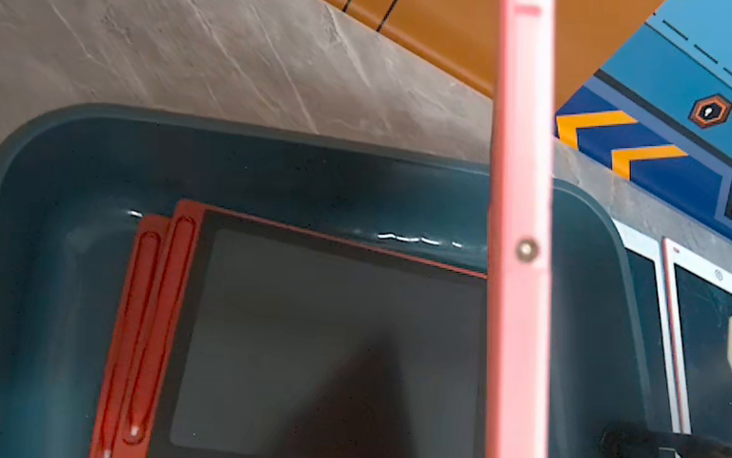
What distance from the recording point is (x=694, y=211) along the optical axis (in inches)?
30.29

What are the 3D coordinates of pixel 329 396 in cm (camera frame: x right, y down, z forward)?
(-2.0, 9.8, 40.1)

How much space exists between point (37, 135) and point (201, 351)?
0.128 m

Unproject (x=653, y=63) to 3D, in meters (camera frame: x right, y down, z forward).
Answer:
(0.291, -0.158, 0.621)

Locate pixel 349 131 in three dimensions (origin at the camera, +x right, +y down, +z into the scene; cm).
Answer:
(-0.8, -7.3, 55.5)

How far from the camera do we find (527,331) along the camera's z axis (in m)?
0.059

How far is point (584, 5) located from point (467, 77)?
0.139m

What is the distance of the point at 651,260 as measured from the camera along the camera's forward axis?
656mm

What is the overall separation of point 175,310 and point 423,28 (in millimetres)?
374

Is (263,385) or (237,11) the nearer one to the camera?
(263,385)

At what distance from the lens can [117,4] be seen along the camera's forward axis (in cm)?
51.8

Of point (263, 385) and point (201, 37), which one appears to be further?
point (201, 37)

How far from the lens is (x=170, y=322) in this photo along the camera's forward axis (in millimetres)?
396

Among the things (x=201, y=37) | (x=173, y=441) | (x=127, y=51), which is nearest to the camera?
(x=173, y=441)

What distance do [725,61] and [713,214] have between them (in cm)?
23.3

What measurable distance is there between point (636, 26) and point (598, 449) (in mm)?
386

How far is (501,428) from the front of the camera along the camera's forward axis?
60mm

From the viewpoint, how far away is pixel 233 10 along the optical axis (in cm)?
56.3

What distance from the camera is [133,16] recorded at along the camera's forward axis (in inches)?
20.44

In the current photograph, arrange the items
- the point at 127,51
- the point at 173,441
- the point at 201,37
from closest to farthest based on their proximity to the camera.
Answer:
the point at 173,441 < the point at 127,51 < the point at 201,37

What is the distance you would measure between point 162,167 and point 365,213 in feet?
0.402

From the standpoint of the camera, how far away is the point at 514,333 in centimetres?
6.0
